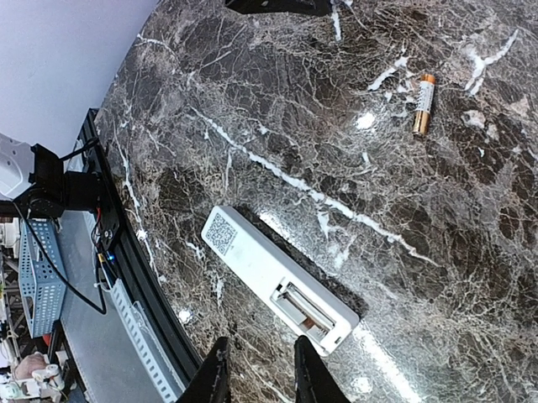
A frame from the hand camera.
Input: How far does the hand have to reach forward to get level with the gold-and-white battery at <421, 121> in centimetres? Answer in a sentence.
Output: Depth-wise, along the approach, the gold-and-white battery at <421, 121> lies in front of the fingers by 10.6 centimeters.
Input: What would it take, sideways and vertically, for the arm to point at the gold-and-white battery at <421, 121> in centimetres? Answer in a sentence.
Output: To face the gold-and-white battery at <421, 121> head-on, the hand should translate 10.2 centimeters to the right and 6.5 centimeters up.
